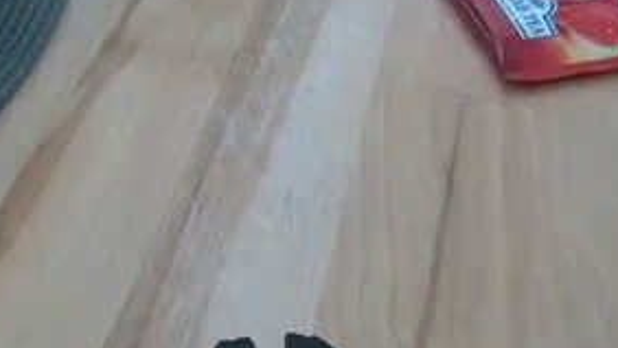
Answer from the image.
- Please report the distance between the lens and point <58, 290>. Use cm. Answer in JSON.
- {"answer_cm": 16.9}
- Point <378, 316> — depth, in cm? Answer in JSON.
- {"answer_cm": 16.8}
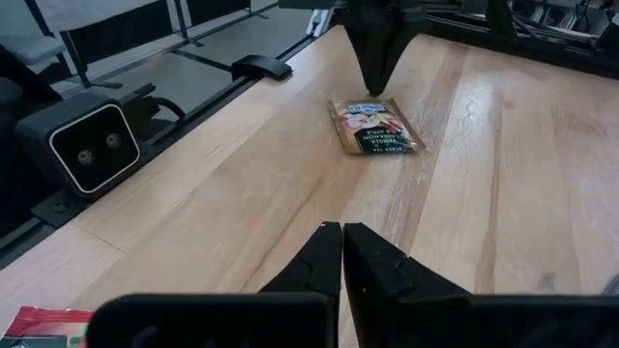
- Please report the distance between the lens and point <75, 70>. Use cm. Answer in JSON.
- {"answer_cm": 176.0}
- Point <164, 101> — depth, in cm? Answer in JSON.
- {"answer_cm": 24.6}
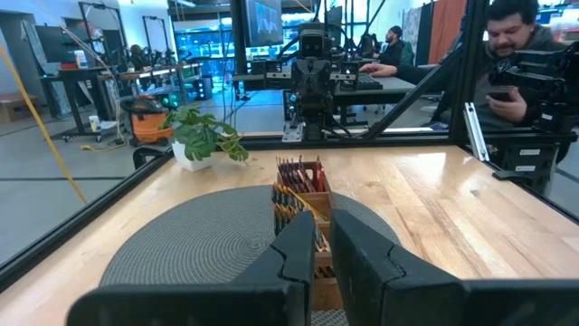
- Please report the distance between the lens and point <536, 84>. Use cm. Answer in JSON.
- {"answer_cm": 72.5}
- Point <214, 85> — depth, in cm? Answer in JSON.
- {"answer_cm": 403.7}
